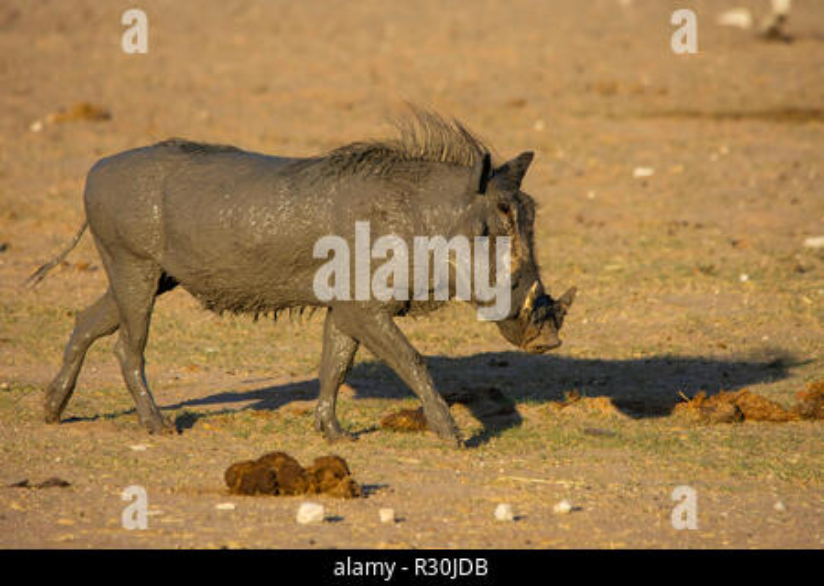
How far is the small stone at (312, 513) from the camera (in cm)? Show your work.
Opposite edges: (296, 513), (325, 513)
Real size ≈ 12.2 cm
Apparent size = 325 − 296 = 29 px
Focal length ≈ 2750 px
Distance = focal length × real size / apparent size = 2750 × 12.2 / 29 = 1156.9 cm
